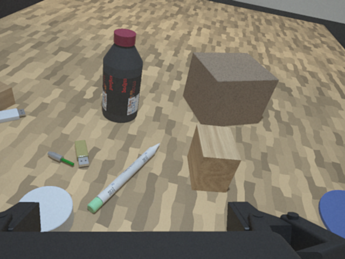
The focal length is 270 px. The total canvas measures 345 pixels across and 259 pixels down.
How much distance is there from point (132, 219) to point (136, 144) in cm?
12.0

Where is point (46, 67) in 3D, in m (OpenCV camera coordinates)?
(-0.244, -0.120, 0.510)

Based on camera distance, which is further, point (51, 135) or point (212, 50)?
point (212, 50)

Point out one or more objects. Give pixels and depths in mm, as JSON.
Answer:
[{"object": "USB stick", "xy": [82, 152], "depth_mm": 345}, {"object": "block", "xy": [212, 158], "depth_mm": 309}, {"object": "marker", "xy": [121, 179], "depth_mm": 321}, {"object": "plug", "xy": [59, 157], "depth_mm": 334}, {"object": "cylinder", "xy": [52, 208], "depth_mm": 262}, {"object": "bottle", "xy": [121, 78], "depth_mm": 370}]

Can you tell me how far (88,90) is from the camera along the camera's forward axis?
47.3cm

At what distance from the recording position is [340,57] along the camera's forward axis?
83.7cm

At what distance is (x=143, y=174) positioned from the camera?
13.70 inches

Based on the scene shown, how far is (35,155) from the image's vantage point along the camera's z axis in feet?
1.115

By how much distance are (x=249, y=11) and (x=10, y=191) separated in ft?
3.574

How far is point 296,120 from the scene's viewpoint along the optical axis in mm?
514

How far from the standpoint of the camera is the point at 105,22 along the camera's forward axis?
2.435 feet

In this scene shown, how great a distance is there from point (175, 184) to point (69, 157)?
142 millimetres

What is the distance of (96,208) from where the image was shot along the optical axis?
289 mm

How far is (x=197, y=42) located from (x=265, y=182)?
47.8 cm

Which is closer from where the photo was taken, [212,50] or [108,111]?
[108,111]

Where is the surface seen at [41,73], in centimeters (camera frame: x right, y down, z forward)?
(-24.4, -10.5, 49.1)

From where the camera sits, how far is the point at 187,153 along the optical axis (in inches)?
15.50
